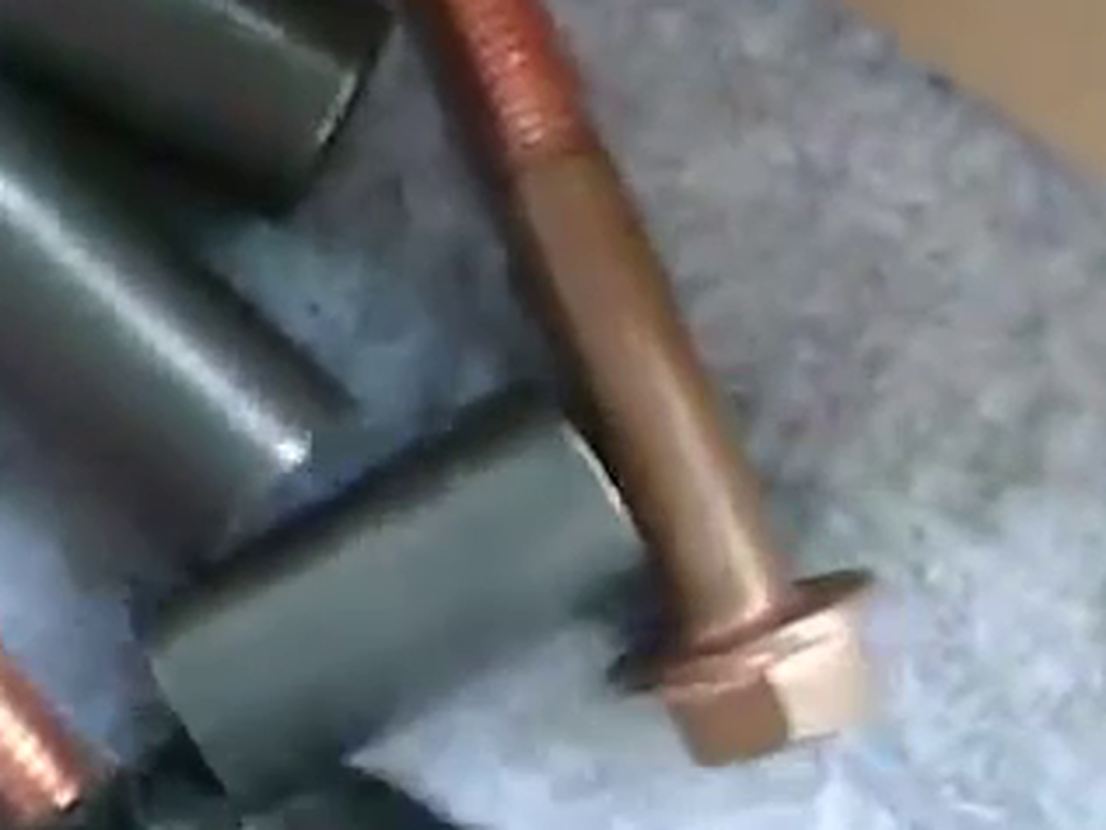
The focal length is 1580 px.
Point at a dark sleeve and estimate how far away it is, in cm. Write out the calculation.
Location: (397, 586)
Endpoints: (173, 711), (604, 471)
Size in pixels = √((604 - 173)² + (711 - 471)²) = 493 px
Actual size ≈ 3.4 cm
Distance = focal length · actual size / size in pixels = 1580 · 3.4 / 493 = 10.9 cm
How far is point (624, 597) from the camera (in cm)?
11.6
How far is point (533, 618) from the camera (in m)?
0.11
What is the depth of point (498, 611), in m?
0.11
